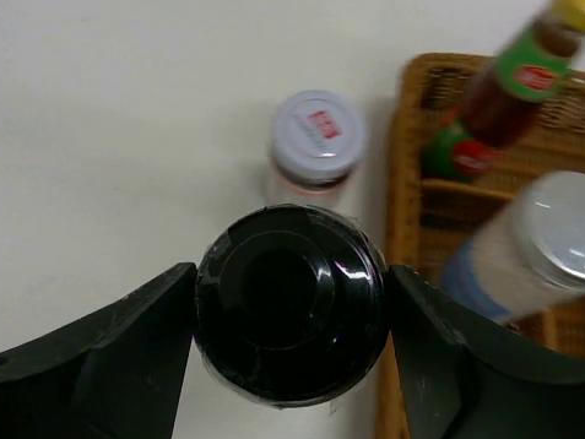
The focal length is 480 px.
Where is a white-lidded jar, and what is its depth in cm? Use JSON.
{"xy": [320, 129], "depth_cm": 30.6}
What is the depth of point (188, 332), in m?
0.14
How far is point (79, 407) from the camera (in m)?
0.07
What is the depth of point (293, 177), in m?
0.31
